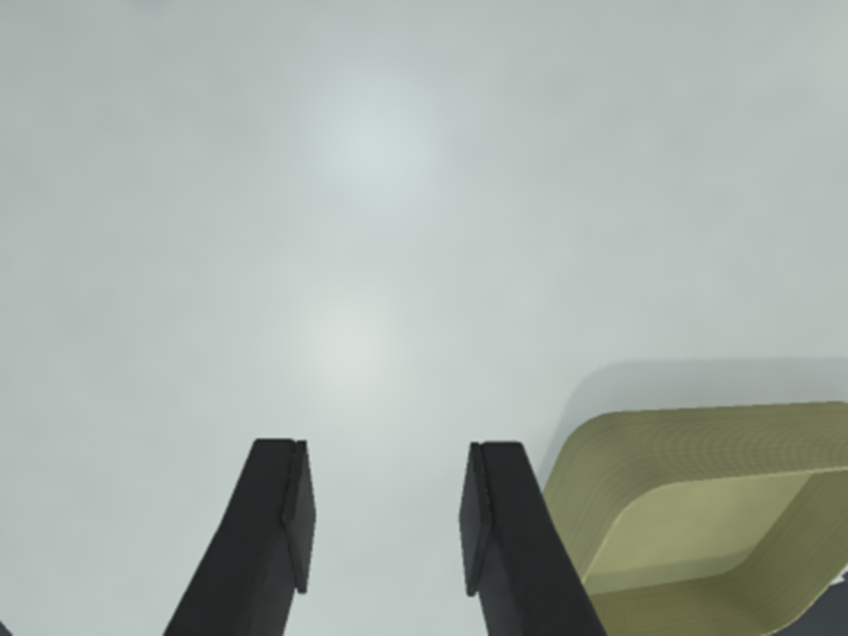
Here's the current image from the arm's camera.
[request] Measure the sideways offset of the tray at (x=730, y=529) from the jaws.
[reply] Something like 0.235 meters right.
[request] lateral offset of point (x=578, y=211) from the gripper fingers?
[reply] About 0.073 meters right.
[request] How far sideways must you move the gripper to be aligned with point (x=408, y=78)?
[reply] Looks like 0.005 meters right.
